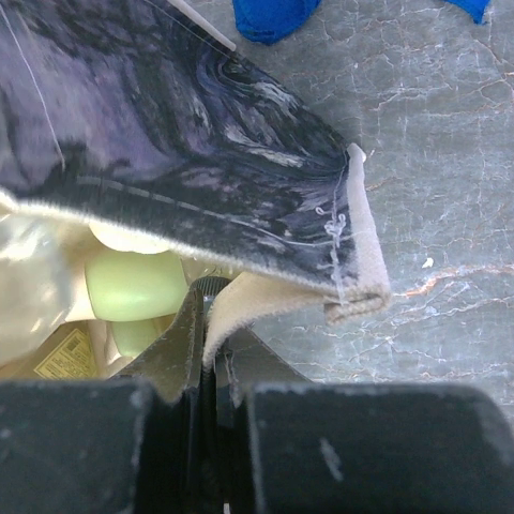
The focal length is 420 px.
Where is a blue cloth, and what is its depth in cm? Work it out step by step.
Pixel: (265, 21)
Endpoints: (236, 22), (304, 22)
Apparent size = 304 - 236 = 68 px
Physical size ~ 5.5 cm
Depth = focal length * physical size / apparent size = 420 * 5.5 / 68 = 34.0 cm
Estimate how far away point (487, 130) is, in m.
0.337
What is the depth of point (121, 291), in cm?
31.6
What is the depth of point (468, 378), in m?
0.409
